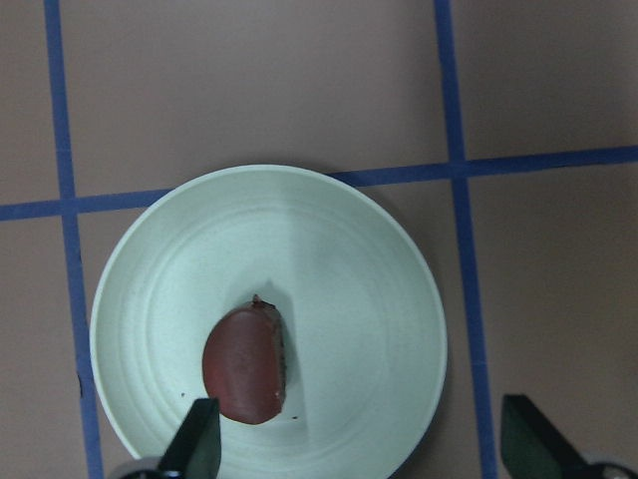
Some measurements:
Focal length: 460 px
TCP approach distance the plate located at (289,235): 121 mm
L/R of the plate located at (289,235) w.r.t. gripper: left
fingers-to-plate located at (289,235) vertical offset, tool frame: 49 mm up
